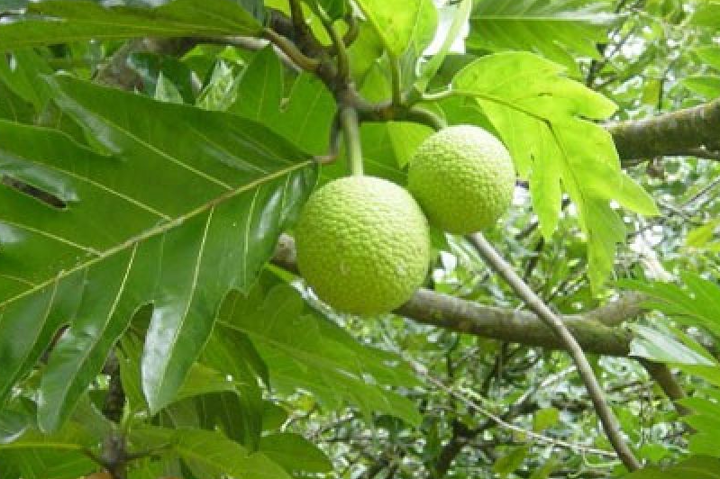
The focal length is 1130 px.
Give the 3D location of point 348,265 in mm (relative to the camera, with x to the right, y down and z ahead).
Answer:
(-13, 27, 1206)

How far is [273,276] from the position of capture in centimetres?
166

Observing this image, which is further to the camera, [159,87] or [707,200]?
[707,200]

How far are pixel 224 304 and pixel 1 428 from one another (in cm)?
33

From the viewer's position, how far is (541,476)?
92.5 inches

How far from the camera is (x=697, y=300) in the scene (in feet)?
4.87

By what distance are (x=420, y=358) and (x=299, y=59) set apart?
74.2 inches

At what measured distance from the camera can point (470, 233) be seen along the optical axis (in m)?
1.38

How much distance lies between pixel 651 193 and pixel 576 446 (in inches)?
47.9

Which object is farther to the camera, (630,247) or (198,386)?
(630,247)

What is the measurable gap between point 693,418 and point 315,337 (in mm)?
513

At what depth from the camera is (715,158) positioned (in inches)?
80.8

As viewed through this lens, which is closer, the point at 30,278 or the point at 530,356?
the point at 30,278

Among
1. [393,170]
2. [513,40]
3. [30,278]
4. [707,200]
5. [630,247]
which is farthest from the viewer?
[707,200]

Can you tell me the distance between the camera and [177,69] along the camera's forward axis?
1.56 m

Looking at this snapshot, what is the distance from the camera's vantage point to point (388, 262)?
1.23 m

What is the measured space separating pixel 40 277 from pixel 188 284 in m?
0.16

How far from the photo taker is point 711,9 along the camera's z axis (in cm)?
205

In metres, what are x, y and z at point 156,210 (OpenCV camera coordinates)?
(-0.23, -0.03, 1.27)

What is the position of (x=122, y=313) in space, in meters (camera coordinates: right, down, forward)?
(-0.26, 0.08, 1.24)

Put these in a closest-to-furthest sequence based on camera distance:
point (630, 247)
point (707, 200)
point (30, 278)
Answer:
point (30, 278), point (630, 247), point (707, 200)

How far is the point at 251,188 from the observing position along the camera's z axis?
129 centimetres

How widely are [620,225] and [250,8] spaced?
592mm
